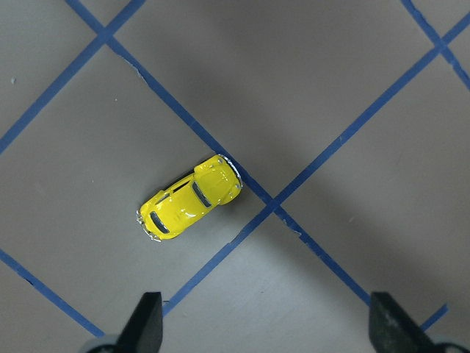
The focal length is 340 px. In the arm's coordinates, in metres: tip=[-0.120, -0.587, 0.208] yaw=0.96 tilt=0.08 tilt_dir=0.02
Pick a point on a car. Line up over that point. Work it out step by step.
Car: pixel (213, 184)
Going straight down, the gripper lands at: (239, 197)
Gap right in the picture ≈ -0.027 m
Gap up in the picture ≈ 0.021 m
Picture right, in the arm's axes = (cos(yaw), sin(yaw)) = (cos(0.96), sin(0.96)) = (0.574, 0.819)
Picture up, in the arm's axes = (-sin(yaw), cos(yaw)) = (-0.819, 0.574)
Move = gap right * picture right + gap up * picture up = -0.027 * (0.574, 0.819) + 0.021 * (-0.819, 0.574) = (-0.033, -0.010) m
Target = tip + move = (-0.120, -0.587) + (-0.033, -0.010) = (-0.153, -0.597) m
Distance to move = sqrt((-0.033)^2 + (-0.010)^2) = 0.034 m
Lined up already (within 0.02 m)? 0.034 >= 0.02, so no
